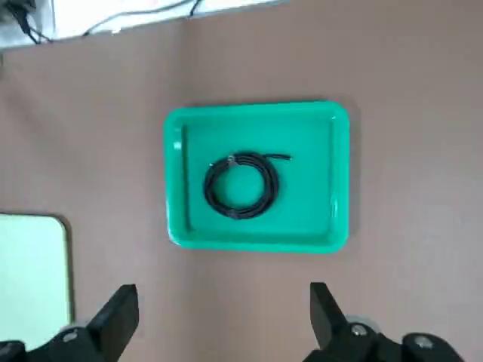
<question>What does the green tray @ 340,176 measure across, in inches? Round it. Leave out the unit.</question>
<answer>13</answer>
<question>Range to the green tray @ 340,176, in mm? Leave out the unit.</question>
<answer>509</answer>
